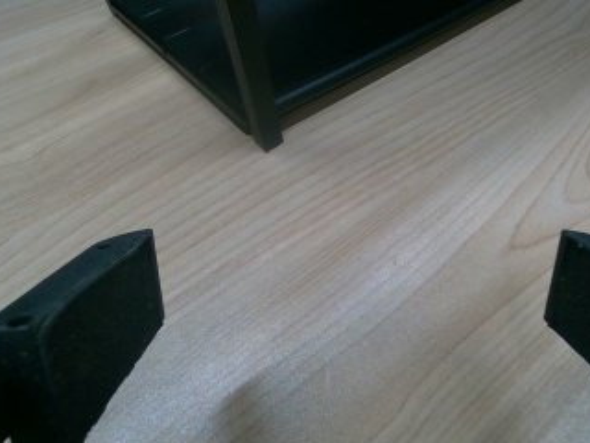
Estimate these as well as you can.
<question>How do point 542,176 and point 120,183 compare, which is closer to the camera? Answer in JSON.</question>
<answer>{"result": "point 542,176"}</answer>
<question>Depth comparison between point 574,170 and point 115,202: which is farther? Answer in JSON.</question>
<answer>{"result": "point 115,202"}</answer>
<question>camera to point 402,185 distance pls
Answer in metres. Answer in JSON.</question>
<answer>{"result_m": 0.260}</answer>
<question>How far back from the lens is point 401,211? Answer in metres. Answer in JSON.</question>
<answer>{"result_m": 0.246}</answer>
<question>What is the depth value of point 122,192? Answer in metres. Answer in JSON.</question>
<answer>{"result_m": 0.291}</answer>
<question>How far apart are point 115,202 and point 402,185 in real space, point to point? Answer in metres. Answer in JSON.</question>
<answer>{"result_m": 0.199}</answer>
